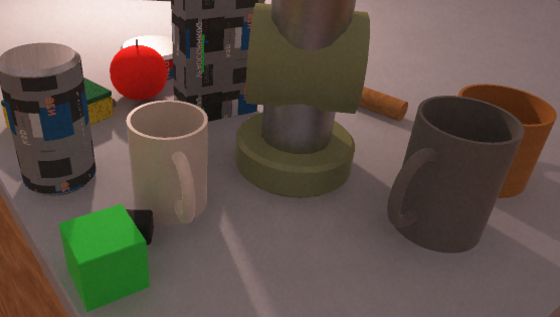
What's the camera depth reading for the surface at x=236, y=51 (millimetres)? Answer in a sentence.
The camera sees the surface at x=236, y=51 at a depth of 547 mm.
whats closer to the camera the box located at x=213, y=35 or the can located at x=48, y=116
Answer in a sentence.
Between the box located at x=213, y=35 and the can located at x=48, y=116, the one closer to the camera is the can.
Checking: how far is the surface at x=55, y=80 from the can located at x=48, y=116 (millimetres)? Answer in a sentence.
The vector from the surface at x=55, y=80 to the can located at x=48, y=116 has a length of 32 mm.
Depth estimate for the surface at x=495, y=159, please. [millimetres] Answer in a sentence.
The image puts the surface at x=495, y=159 at a depth of 379 mm.
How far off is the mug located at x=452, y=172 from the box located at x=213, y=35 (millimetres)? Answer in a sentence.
A string stretched from the box located at x=213, y=35 to the mug located at x=452, y=172 would measure 277 mm.
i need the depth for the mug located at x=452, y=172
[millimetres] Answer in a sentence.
Relative to the camera, the mug located at x=452, y=172 sits at a depth of 387 mm.
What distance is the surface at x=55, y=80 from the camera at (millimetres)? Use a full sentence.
The camera's distance to the surface at x=55, y=80 comes out to 383 mm.
